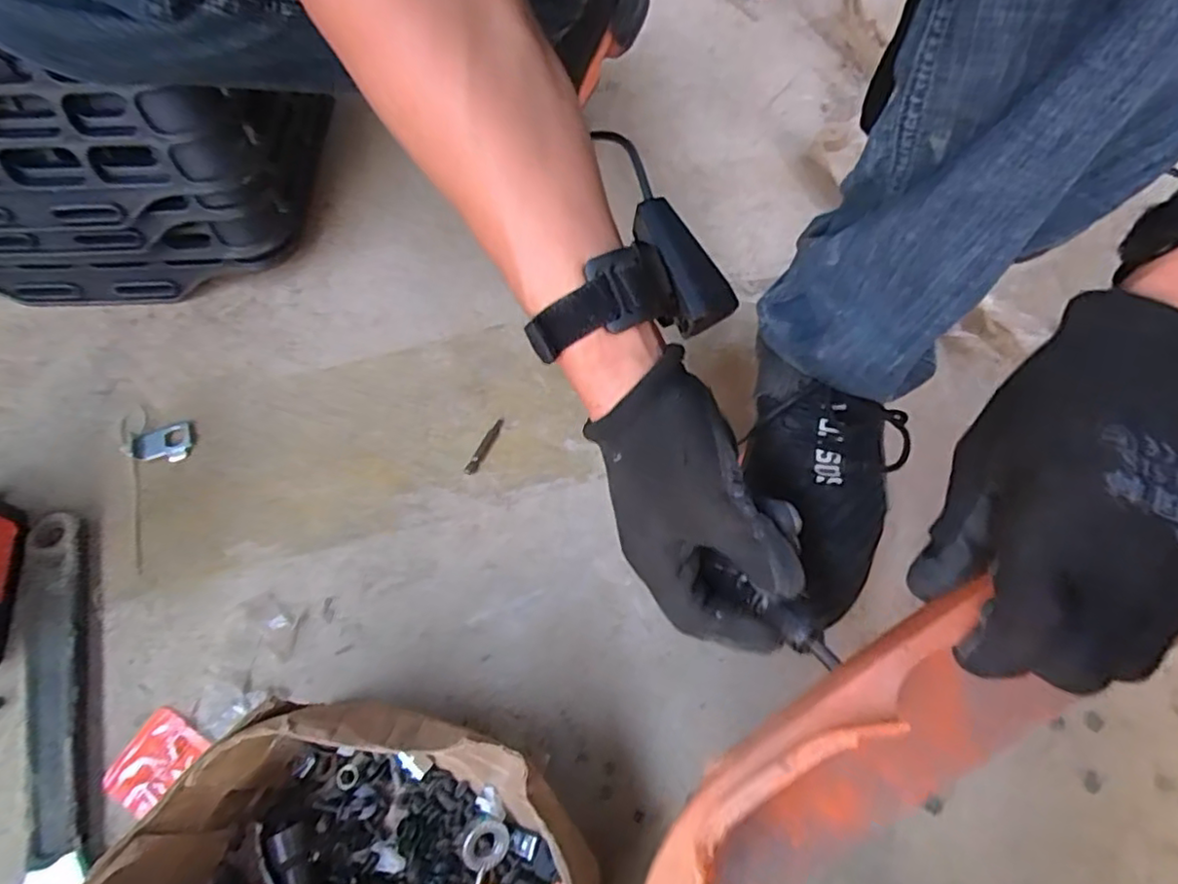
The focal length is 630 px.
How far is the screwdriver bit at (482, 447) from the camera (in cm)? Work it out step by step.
Edges: (503, 418), (468, 474)
Real size: about 5.0 cm
Size in the image = sqrt((503 - 468)^2 + (474 - 418)^2) = 66 px
Distance = focal length * real size / size in the image = 630 * 5.0 / 66 = 47.7 cm
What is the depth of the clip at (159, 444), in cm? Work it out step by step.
Edges: (129, 454), (197, 436)
Real size: about 5.2 cm
Size in the image = sqrt((197 - 129)^2 + (454 - 436)^2) = 70 px
Distance = focal length * real size / size in the image = 630 * 5.2 / 70 = 46.8 cm
